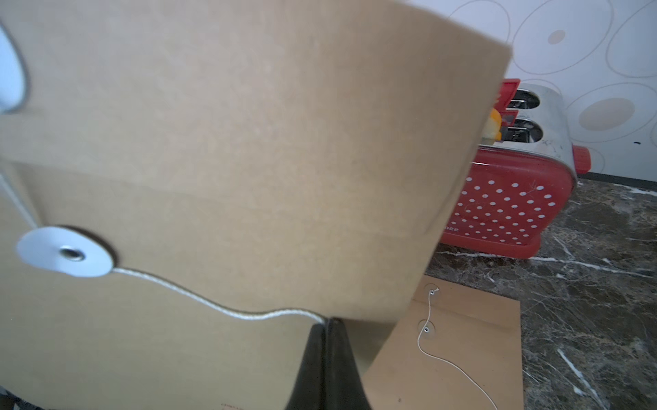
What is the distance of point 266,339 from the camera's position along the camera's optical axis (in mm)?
100

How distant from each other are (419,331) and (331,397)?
35.2cm

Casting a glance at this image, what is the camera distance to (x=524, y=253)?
35.9 cm

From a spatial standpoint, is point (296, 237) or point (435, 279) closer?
point (296, 237)

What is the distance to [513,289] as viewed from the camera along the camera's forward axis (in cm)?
35.9

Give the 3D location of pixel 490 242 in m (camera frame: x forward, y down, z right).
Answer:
(0.365, 0.057, 0.260)

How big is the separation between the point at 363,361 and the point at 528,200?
0.302m

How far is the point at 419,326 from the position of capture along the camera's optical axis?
358mm

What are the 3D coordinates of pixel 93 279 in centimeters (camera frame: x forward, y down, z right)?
(9.0, 2.8, -9.2)

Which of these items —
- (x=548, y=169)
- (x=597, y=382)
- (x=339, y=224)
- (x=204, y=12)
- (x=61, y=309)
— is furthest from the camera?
(x=597, y=382)

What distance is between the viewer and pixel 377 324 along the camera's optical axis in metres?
0.087

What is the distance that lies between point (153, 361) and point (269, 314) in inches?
3.63

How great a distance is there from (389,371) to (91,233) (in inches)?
15.01

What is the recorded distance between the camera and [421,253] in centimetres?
6.7

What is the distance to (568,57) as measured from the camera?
0.346 m

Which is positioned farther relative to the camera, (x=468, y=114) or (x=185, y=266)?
(x=185, y=266)

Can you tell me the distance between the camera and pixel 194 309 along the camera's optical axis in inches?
3.76
